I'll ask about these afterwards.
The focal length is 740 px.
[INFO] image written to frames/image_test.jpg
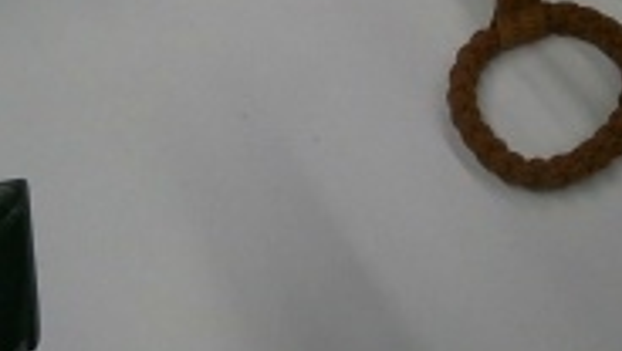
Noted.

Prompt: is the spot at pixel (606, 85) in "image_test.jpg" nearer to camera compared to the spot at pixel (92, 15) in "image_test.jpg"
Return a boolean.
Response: True

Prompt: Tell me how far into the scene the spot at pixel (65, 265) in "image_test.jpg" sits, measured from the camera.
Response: Around 19.5cm.

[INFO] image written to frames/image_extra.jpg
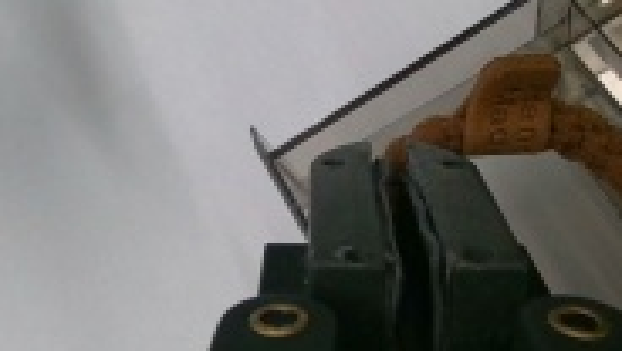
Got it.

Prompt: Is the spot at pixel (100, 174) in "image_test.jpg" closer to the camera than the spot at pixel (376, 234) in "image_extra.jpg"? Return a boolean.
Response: False

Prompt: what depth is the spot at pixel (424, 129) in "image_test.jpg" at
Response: Around 19.6cm.

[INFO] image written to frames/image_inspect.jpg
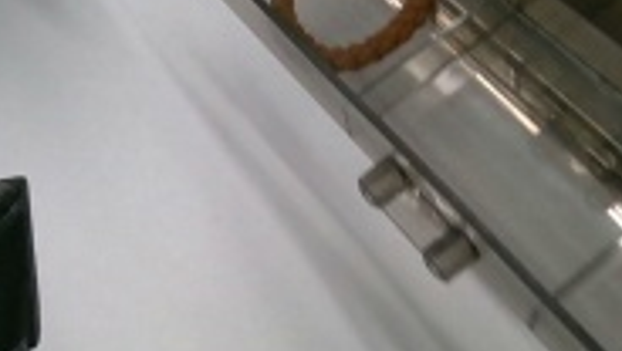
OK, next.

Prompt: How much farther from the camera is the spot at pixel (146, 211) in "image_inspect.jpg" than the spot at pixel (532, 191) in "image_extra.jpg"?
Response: 6.2cm.

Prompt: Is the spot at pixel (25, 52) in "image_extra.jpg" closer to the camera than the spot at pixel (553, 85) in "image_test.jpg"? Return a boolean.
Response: False

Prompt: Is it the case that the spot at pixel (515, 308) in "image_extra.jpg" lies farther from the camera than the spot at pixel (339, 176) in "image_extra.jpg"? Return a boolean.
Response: False

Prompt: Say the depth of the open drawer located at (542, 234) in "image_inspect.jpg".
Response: Around 22.5cm.

